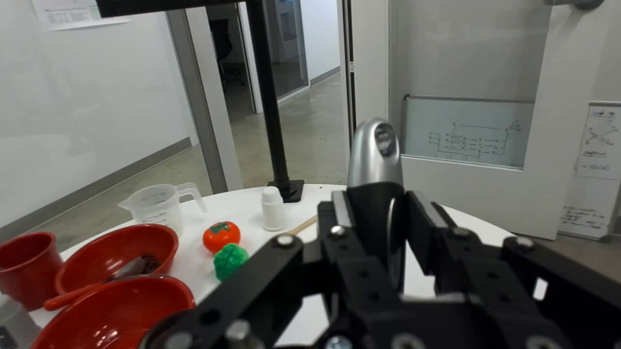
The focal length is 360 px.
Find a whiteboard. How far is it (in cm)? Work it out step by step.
Position in the image: (471, 130)
Edges: (465, 161), (469, 98)
Size in pixels = √((469 − 465)² + (161 − 98)²) = 63 px
Physical size ≈ 32.4 cm
Distance from the camera = focal length × physical size ÷ size in pixels = 360 × 32.4 ÷ 63 = 185.1 cm
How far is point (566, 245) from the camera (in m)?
1.668
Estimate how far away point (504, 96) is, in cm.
157.5
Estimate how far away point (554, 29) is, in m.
1.328
